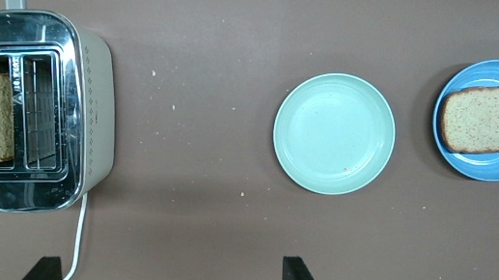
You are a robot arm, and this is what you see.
Gripper's trailing side when heading for the toaster, camera view: left or right? -> Right
If the image gets a direction arrow showing which way the gripper must move to reach the toaster, does it point right or left? -> Left
